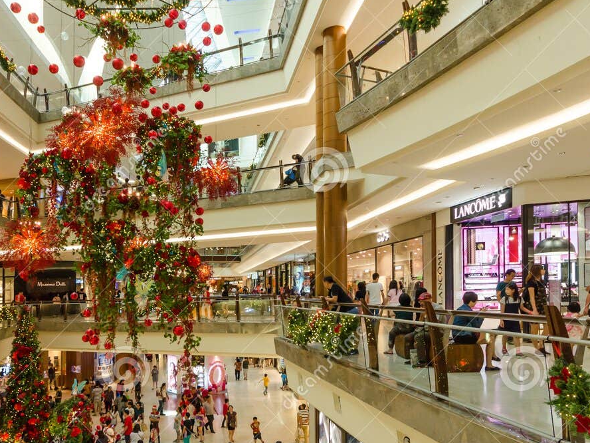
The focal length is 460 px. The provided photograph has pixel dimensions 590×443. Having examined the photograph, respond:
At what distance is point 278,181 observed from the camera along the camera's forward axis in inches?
963

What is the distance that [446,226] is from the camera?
12516mm

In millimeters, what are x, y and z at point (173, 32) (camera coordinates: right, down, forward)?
(-5742, -8544, 22071)

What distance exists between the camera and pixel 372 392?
5.29 metres

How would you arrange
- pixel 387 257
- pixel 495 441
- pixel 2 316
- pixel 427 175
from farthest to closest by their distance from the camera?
pixel 387 257
pixel 2 316
pixel 427 175
pixel 495 441

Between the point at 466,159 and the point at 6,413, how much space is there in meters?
11.7

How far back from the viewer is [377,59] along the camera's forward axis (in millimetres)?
9838

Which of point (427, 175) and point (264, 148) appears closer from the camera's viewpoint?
point (427, 175)

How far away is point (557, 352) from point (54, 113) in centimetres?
1712

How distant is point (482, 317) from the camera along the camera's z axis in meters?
4.60

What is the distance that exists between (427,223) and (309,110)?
4.64 metres

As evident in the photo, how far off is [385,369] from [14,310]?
1267cm

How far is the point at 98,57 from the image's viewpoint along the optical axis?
23229 millimetres

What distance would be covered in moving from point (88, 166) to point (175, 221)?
96 cm

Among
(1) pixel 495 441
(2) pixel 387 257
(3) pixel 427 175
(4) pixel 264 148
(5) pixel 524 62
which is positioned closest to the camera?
(1) pixel 495 441

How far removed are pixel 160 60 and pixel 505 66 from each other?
132 inches

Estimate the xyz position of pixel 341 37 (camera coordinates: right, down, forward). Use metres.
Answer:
(0.91, -4.02, 11.33)

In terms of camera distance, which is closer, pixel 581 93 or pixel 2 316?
pixel 581 93

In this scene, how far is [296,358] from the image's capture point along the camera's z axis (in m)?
8.63

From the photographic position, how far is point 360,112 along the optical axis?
300 inches

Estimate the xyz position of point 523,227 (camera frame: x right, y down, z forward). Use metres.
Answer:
(4.86, 0.24, 11.06)

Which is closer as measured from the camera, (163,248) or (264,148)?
(163,248)

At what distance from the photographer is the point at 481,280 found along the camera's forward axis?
12.3 metres
